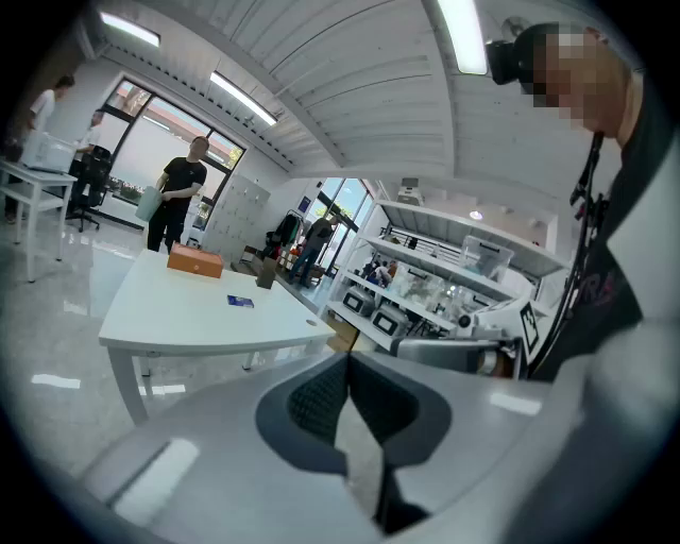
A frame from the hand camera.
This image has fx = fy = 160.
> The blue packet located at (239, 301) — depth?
That's 56.5 cm.
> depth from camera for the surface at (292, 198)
I'd estimate 415.3 cm.
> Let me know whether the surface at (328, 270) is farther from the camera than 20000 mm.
No.
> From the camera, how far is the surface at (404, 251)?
It's about 135.5 cm away.
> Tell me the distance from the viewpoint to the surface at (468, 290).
The depth is 102.6 cm.
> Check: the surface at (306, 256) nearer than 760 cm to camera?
Yes.
